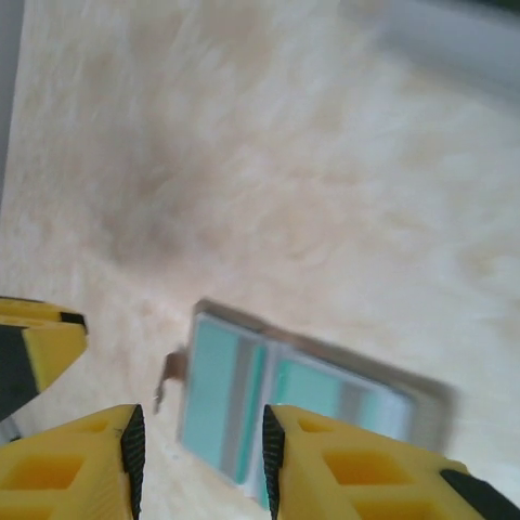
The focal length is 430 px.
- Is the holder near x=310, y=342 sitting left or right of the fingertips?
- For the holder near x=310, y=342, it's right.
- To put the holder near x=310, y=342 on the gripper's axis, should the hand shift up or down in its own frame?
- Move down.
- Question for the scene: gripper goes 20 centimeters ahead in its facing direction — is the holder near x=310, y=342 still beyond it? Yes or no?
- No.
